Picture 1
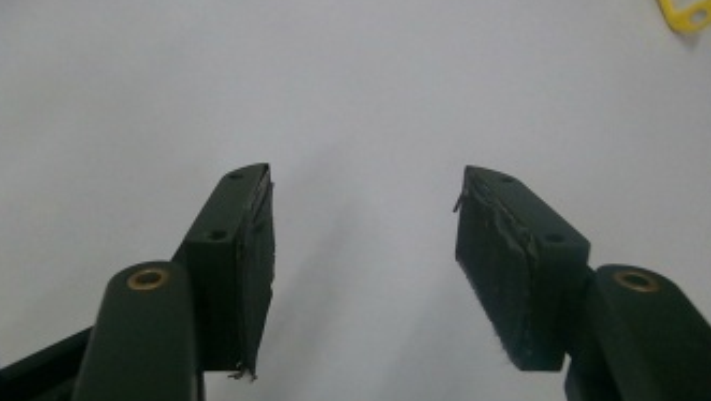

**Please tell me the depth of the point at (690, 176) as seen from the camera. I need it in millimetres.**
203

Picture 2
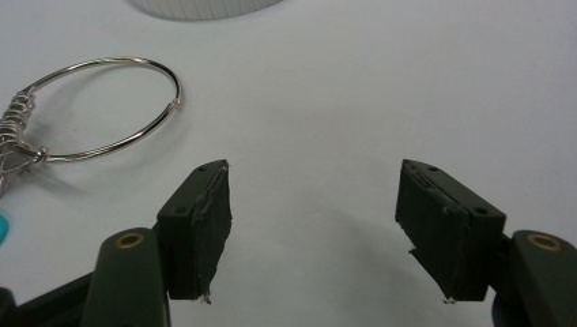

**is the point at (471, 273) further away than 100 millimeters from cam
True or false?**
false

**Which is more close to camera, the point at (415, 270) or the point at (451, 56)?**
point at (415, 270)

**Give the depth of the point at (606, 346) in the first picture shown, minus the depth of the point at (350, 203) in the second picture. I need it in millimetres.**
-66

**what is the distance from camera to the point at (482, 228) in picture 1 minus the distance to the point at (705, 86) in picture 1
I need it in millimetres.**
-122

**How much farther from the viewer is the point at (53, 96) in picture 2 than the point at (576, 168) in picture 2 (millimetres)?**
45

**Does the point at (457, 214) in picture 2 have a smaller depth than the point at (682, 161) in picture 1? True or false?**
true

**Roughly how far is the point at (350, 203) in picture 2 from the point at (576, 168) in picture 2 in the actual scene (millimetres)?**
107

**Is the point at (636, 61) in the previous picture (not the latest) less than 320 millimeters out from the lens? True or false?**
true

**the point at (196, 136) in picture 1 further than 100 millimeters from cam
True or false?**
true

